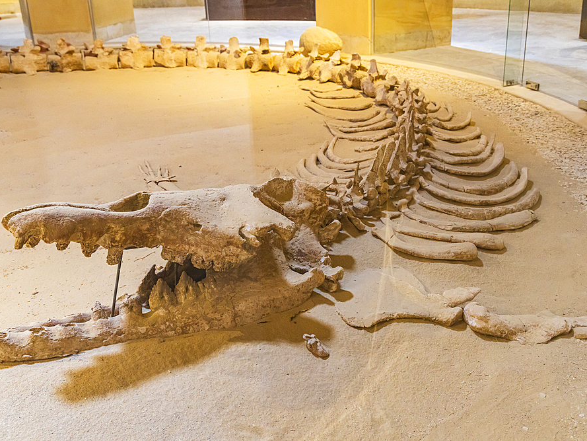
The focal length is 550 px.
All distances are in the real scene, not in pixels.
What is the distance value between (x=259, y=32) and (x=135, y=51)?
101 inches

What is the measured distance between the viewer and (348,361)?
7.43 feet

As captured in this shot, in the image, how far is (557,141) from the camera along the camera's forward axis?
16.3 ft

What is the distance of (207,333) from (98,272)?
1101 millimetres

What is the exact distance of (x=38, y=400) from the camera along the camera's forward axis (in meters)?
2.04

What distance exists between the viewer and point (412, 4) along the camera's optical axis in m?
8.62

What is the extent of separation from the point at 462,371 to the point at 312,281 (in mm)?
755

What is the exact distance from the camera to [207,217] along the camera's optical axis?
7.42 ft

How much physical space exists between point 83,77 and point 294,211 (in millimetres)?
7513

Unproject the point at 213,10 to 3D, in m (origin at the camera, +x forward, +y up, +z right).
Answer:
(8.44, 3.21, -1.22)

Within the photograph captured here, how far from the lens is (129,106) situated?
708 centimetres

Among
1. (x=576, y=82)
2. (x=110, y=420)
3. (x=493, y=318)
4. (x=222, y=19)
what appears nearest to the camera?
(x=110, y=420)

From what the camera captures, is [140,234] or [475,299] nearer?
[140,234]

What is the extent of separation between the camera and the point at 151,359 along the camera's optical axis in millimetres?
2216

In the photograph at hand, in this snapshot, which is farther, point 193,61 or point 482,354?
point 193,61

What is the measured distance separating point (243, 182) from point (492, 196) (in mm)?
1971

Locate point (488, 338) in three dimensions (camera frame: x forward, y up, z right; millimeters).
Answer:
(2384, -516, 851)

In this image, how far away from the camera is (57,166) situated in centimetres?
513

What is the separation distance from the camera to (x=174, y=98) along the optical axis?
744 cm

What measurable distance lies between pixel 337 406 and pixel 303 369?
0.75ft

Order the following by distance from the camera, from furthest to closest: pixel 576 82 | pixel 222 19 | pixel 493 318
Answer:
pixel 222 19, pixel 576 82, pixel 493 318

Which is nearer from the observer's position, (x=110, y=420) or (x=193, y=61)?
(x=110, y=420)

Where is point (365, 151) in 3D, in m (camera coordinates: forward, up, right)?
(4.88, 0.62, 0.64)
